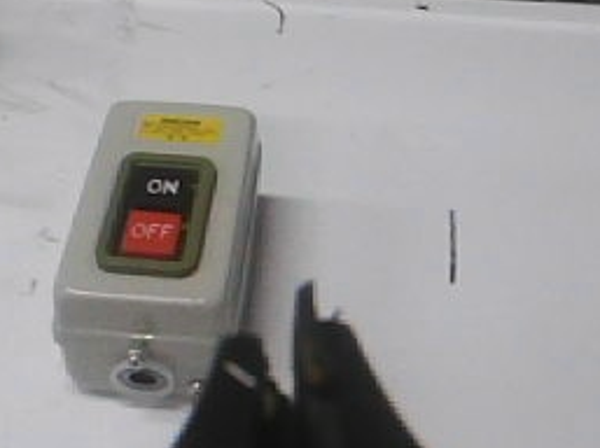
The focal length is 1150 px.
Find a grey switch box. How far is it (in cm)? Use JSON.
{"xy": [159, 274], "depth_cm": 35.9}
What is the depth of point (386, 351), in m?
0.402
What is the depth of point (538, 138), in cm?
48.4
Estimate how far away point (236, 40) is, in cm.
53.7
